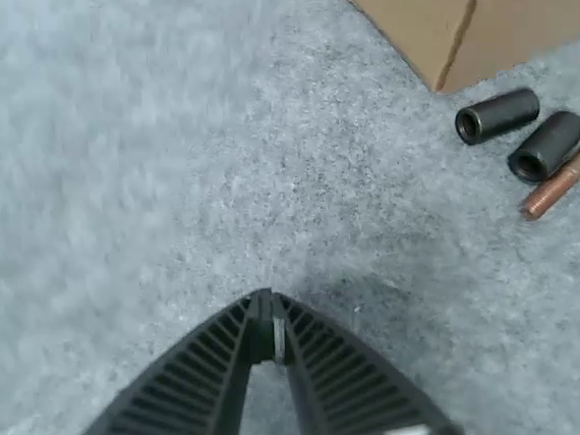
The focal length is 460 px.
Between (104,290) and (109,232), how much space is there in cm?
2.5

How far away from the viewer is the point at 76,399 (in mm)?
163

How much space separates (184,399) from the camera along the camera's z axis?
0.289 feet

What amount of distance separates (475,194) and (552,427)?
0.320ft

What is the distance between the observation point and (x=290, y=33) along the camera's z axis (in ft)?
0.83

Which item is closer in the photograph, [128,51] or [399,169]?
[399,169]

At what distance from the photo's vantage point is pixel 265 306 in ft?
0.41

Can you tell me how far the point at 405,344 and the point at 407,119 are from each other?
111 mm

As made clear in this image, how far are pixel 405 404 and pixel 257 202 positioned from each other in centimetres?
13.0

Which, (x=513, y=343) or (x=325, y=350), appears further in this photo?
(x=513, y=343)

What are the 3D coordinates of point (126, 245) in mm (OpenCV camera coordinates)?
(-67, 11, 191)

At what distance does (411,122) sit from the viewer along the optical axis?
0.740ft

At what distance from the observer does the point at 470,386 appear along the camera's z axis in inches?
6.65

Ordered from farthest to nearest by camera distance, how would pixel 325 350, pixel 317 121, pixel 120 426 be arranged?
pixel 317 121
pixel 325 350
pixel 120 426

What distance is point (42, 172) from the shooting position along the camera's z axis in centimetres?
20.6

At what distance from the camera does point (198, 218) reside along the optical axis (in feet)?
0.65

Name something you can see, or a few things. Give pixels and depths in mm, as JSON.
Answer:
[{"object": "sleeves", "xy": [497, 116], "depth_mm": 208}]

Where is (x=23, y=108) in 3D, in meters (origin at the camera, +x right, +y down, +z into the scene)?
(-0.127, -0.052, 0.224)
